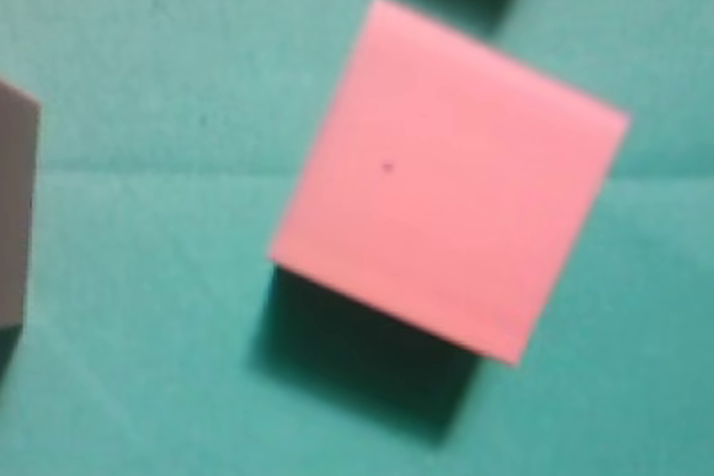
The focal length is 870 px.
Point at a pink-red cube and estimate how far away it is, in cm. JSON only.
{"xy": [455, 173], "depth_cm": 9.4}
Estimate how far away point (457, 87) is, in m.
0.093
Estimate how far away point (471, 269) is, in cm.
9.5
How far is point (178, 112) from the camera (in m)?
0.118
